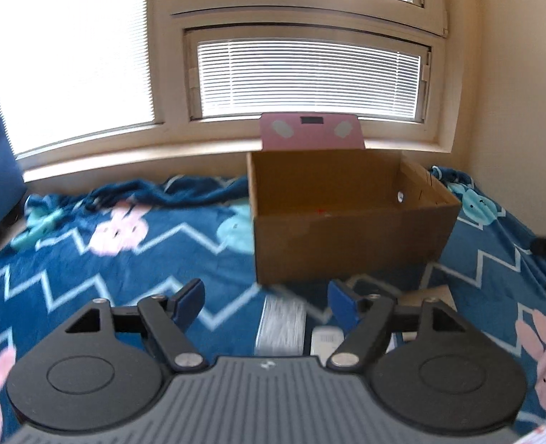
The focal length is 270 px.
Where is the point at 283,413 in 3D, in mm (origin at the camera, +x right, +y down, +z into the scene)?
(2, 39, 44)

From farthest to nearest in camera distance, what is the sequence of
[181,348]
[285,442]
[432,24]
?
[432,24]
[181,348]
[285,442]

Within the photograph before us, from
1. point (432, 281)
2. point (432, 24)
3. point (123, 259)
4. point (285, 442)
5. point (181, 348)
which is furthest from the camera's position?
point (432, 24)

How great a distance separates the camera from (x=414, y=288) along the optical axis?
1.258 ft

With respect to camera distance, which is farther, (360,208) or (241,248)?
(360,208)

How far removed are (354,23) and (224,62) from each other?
367 millimetres

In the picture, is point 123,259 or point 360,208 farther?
point 360,208

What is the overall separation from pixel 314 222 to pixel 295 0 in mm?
575

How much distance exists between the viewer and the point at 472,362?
49 millimetres

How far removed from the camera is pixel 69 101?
22.90 inches

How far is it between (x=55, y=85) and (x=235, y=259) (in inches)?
31.21

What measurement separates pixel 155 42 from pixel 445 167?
875mm

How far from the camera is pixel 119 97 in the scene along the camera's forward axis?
24.09 inches

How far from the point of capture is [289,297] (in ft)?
1.25

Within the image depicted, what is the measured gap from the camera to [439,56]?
0.58m

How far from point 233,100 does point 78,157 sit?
517mm

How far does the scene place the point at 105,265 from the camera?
1.392 feet

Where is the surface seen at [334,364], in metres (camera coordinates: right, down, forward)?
(0.016, 0.036, 0.060)

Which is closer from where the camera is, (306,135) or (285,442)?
(285,442)

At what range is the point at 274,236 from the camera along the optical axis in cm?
34.3

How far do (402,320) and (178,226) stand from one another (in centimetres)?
51.2

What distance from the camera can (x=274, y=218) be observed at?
327 millimetres

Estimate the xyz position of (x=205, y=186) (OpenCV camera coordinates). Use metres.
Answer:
(-0.161, -0.086, 0.617)
